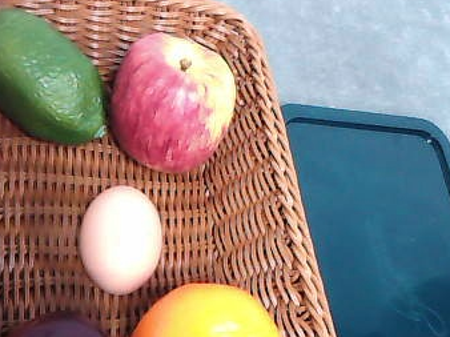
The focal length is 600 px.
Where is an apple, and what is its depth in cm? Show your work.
Pixel: (173, 87)
Edge pixels: (141, 161), (199, 46)
Apparent size = sqrt((199 - 141)**2 + (161 - 46)**2) = 129 px
Real size ~ 7.4 cm
Depth = focal length * real size / apparent size = 600 * 7.4 / 129 = 34.4 cm
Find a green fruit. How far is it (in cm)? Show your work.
Pixel: (32, 71)
Edge pixels: (8, 117), (71, 41)
Apparent size = sqrt((71 - 8)**2 + (117 - 41)**2) = 99 px
Real size ~ 5.5 cm
Depth = focal length * real size / apparent size = 600 * 5.5 / 99 = 33.3 cm
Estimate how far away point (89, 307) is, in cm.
33.2
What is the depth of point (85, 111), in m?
0.336
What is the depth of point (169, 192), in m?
0.381
